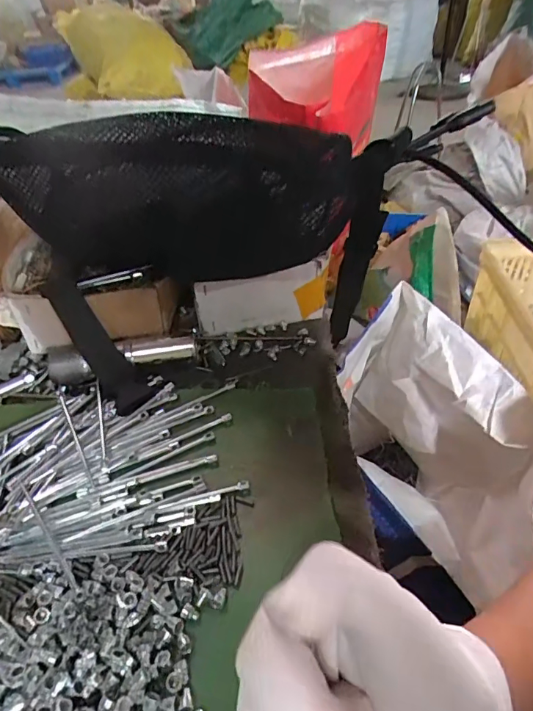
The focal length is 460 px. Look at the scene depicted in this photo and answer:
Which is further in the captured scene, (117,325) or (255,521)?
(117,325)

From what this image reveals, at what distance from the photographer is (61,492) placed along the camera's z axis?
30.7 cm

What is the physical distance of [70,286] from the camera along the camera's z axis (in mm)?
363

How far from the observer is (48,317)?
1.242 feet

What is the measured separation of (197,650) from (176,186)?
309 mm

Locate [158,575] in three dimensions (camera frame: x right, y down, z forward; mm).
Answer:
(-61, 126, 262)

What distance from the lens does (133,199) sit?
369 mm

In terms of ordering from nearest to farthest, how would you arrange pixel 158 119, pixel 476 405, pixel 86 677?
pixel 86 677, pixel 158 119, pixel 476 405

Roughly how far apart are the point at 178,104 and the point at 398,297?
432mm

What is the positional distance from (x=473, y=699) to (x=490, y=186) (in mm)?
1695

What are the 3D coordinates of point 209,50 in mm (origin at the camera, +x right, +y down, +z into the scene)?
(-251, -1345, 2021)

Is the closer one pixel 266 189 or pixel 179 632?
pixel 179 632

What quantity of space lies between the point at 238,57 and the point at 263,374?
81.72 inches

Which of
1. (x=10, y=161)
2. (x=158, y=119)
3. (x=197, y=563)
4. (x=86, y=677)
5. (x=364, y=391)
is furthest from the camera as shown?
(x=364, y=391)

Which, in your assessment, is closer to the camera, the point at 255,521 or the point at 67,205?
the point at 255,521

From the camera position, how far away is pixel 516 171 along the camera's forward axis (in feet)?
4.980

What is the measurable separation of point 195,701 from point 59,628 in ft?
0.270

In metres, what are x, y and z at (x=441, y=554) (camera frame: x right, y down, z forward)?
(0.197, 0.223, 0.516)

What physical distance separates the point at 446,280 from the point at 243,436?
31.72 inches

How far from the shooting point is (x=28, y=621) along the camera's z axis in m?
0.247

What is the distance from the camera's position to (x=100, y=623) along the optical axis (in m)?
0.244

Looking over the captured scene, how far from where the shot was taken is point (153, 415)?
348 mm

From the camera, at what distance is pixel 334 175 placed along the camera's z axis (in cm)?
32.9
